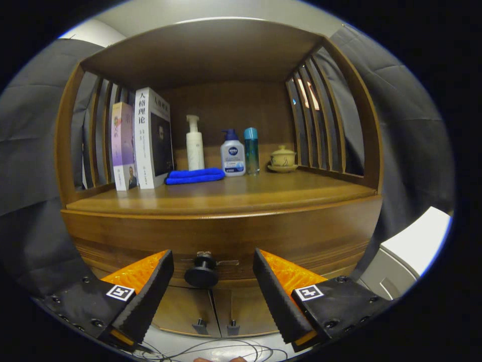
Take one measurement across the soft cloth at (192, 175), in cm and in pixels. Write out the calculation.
Real span ≈ 13.2 cm
Edges: (167, 178), (224, 173)
Span in the image = √((224 − 167)² + (178 − 173)²) = 57 px
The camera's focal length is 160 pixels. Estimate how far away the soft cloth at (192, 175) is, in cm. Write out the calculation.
Distance = focal length × real span / span in the image = 160 × 13.2 / 57 = 37.1 cm
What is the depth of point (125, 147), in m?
0.331
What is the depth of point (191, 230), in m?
0.186
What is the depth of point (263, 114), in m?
0.486
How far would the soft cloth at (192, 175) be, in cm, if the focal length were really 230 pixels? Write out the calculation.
Distance = focal length × real span / span in the image = 230 × 13.2 / 57 = 53.3 cm
